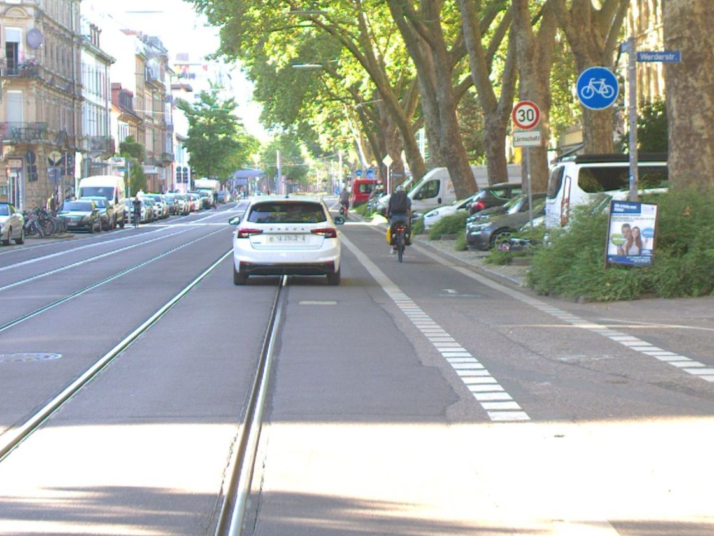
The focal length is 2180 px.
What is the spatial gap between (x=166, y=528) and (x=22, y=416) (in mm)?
5253

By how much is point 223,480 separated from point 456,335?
38.0ft

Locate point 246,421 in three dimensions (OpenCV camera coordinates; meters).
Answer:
(-0.73, 1.00, 14.30)

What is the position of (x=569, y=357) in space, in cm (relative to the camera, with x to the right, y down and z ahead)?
(191, 80, 1967)

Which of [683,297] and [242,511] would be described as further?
[683,297]

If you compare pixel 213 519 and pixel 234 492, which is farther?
pixel 234 492

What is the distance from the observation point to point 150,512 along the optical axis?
10295 mm

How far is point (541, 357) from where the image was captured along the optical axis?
19.9 metres

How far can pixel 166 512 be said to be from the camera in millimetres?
10232

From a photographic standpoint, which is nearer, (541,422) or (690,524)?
(690,524)

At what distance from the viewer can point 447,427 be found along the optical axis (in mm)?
14129

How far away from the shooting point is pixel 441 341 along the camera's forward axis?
21.8 meters

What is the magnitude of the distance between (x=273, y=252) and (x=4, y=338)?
37.2 ft

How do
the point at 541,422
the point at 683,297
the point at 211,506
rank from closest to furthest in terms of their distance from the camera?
the point at 211,506, the point at 541,422, the point at 683,297

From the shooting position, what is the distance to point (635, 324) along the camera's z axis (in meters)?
24.9

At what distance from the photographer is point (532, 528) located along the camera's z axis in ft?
33.1

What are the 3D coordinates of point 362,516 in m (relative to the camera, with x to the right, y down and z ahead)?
(0.02, 1.15, 10.22)

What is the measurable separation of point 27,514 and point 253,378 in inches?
292

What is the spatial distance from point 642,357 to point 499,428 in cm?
565

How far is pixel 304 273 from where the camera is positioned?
1339 inches

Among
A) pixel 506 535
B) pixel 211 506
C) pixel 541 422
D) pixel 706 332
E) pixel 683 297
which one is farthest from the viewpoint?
pixel 683 297

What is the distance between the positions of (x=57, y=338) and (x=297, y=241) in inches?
445

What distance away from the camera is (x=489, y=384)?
17.0 meters
